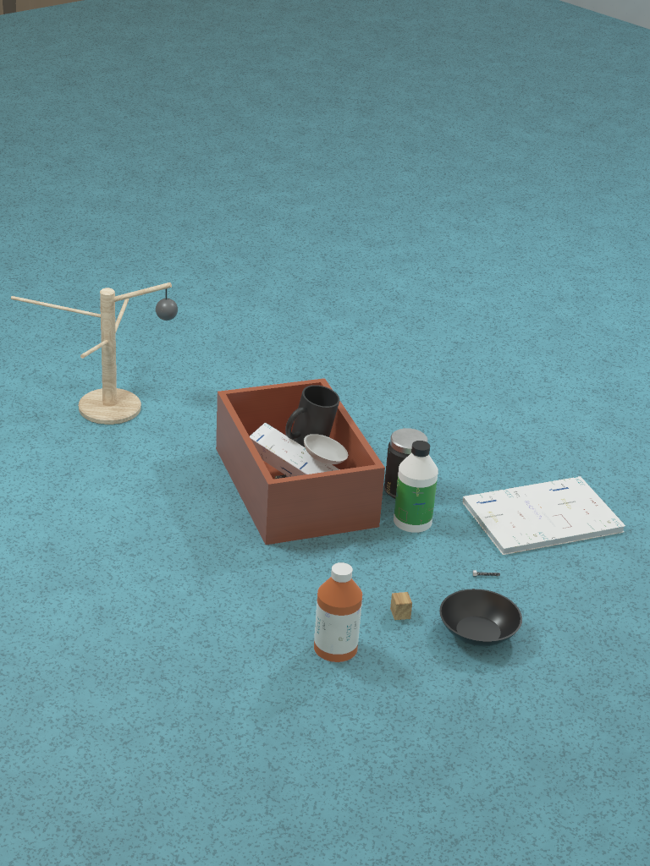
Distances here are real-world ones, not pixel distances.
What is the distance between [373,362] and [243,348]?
0.26 meters

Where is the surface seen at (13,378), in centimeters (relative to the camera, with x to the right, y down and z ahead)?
(-59.4, -10.4, 283.8)

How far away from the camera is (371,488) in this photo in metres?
2.44

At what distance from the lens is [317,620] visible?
2179 millimetres

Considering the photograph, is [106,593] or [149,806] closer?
[149,806]

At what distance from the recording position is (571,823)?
195.1 centimetres

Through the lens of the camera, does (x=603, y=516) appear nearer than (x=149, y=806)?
No

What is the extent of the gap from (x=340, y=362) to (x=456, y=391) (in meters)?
0.24

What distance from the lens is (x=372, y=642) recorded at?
7.346 ft

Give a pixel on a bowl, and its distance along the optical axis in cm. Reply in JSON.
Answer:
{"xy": [325, 449], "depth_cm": 252.8}

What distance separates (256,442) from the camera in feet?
8.29

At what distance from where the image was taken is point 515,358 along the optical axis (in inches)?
119.07

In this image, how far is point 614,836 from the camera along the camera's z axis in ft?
6.35

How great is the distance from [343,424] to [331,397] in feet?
0.17

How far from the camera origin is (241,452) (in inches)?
98.48

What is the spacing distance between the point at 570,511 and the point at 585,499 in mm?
49

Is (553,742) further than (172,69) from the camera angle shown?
No

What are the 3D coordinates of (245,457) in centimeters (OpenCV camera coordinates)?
(-13.2, 4.0, 247.9)
